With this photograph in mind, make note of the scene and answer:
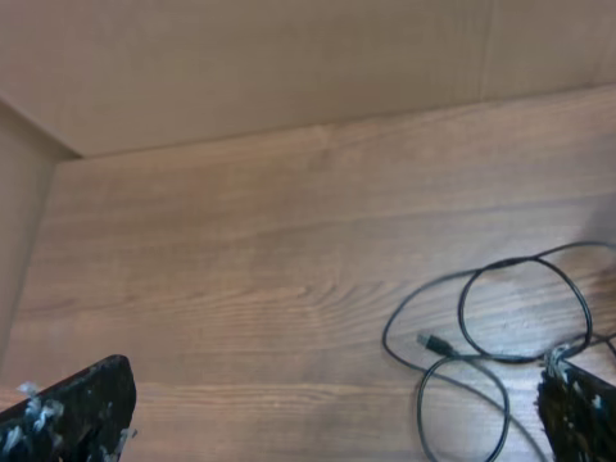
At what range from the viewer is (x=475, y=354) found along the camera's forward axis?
1.527 ft

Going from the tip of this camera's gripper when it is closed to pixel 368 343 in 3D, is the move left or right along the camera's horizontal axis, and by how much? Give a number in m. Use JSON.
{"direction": "right", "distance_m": 0.069}

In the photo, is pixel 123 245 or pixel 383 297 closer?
pixel 383 297

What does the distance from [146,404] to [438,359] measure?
1.245ft

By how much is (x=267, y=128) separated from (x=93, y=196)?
1.044 feet

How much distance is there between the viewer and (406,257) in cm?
53.1

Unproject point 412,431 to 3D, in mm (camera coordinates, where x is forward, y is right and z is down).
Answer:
(456, 117, 225)

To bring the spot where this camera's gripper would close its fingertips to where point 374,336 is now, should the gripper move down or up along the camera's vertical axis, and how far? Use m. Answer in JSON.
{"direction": "down", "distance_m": 0.096}

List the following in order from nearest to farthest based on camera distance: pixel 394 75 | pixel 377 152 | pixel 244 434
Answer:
pixel 244 434 < pixel 394 75 < pixel 377 152

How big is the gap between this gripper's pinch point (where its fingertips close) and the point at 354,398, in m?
0.428

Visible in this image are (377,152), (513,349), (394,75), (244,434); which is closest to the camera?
(513,349)

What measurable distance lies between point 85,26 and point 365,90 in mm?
350

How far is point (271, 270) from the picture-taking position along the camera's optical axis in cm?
58.0

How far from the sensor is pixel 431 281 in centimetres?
51.0

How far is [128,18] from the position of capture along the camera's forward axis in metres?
0.492

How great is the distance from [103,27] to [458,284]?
52.2 centimetres

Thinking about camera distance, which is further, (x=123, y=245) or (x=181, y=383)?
(x=123, y=245)

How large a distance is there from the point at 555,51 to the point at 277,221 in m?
0.422

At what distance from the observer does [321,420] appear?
489 millimetres

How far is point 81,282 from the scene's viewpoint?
0.665 metres

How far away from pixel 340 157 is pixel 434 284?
0.232 meters

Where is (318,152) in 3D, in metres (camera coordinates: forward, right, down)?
(0.629, 0.018, -0.119)

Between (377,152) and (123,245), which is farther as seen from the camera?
(123,245)

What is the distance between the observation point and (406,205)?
1.828 ft

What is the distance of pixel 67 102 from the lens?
63.7cm

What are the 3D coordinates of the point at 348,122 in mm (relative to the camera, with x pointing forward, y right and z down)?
(634, 63, -165)

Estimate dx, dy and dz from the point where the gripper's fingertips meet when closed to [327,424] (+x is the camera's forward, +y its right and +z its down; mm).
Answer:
(391, 17, 192)
